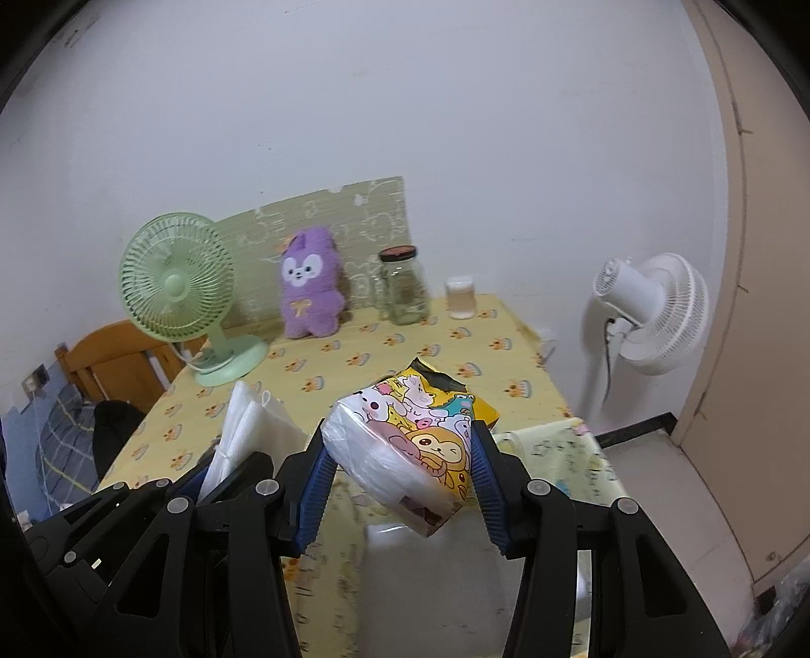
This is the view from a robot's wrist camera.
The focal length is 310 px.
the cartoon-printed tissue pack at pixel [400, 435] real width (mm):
54
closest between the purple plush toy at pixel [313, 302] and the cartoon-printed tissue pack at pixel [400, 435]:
cartoon-printed tissue pack
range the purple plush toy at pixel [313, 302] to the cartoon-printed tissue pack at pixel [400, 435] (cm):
51.5
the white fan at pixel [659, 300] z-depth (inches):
19.2
